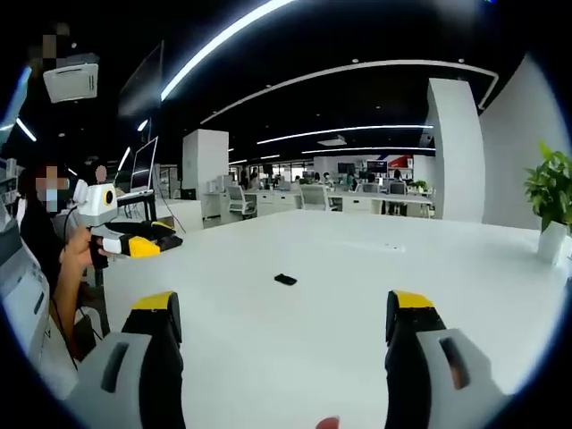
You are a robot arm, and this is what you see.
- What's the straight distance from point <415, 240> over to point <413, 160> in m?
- The direct distance between point <415, 240> and point <413, 160> works out to 4.94 m.
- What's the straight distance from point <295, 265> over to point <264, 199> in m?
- The direct distance between point <295, 265> and point <264, 199> works out to 2.92 m.
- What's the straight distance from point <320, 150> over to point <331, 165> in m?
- The direct distance between point <320, 150> and point <331, 165> works out to 0.51 m.
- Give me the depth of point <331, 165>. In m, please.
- The distance from the camera to point <331, 165> is 4.69 m.
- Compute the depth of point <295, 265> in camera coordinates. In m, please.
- Along the camera's viewing axis, point <295, 265> is 0.43 m out.
